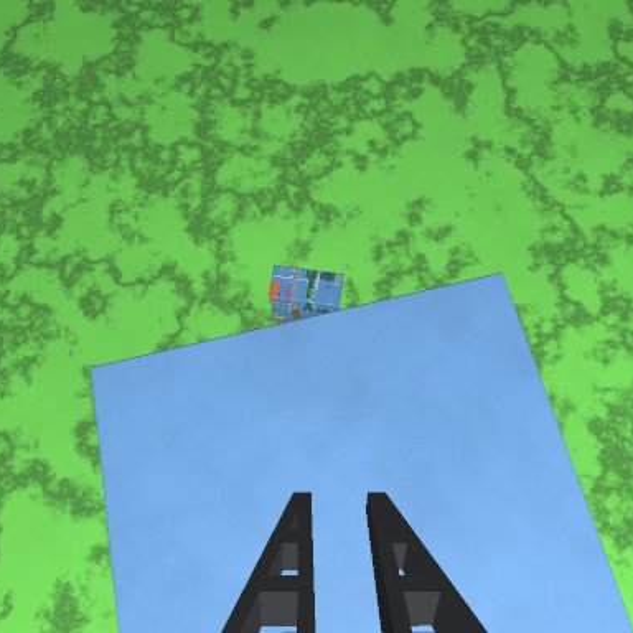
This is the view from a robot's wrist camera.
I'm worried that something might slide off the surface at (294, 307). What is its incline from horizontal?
About 89 degrees

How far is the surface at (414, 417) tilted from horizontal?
About 0 degrees

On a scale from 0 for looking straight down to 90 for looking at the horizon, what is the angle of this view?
About 15 degrees

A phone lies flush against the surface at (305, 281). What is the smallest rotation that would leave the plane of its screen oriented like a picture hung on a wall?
About 90 degrees

